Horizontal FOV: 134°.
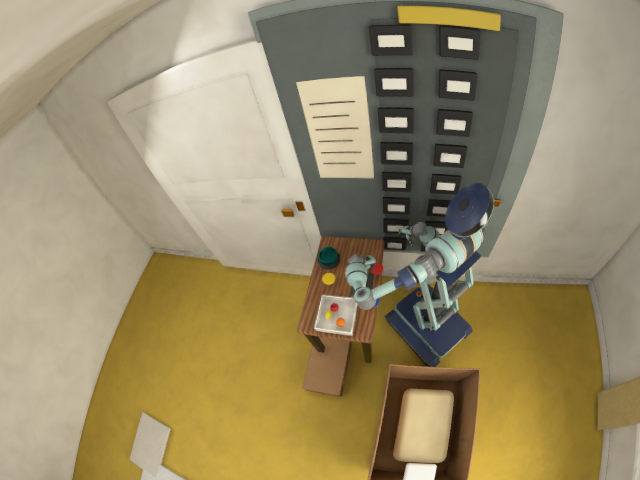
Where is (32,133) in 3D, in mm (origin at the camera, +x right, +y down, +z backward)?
(-3020, -1119, -1560)

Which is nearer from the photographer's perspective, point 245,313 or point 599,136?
point 599,136

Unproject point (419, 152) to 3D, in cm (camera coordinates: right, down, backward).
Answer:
(54.6, -48.0, -138.2)

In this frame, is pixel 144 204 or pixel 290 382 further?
pixel 144 204

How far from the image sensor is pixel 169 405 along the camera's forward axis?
219.1 cm

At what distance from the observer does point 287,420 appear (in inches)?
78.97

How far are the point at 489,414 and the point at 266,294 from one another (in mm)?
2479

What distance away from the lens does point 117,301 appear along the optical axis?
9.633ft

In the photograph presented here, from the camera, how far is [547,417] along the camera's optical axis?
4.754ft

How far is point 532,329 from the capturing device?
1984mm

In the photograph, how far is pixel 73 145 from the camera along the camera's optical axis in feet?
6.63

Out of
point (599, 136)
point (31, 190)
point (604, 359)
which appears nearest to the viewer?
point (599, 136)

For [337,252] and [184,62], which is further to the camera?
[337,252]

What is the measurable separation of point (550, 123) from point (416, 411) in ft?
6.78

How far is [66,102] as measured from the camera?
1544mm

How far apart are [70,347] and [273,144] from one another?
3.34 metres

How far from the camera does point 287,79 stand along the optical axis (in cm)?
120.2

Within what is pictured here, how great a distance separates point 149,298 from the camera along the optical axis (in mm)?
3091

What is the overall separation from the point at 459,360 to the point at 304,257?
67.84 inches

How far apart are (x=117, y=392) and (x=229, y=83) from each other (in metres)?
3.50

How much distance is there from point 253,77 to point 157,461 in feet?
11.12

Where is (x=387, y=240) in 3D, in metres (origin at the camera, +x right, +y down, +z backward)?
(0.513, 0.004, -2.037)

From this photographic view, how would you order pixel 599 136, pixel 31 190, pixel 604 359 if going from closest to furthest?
pixel 599 136 → pixel 604 359 → pixel 31 190
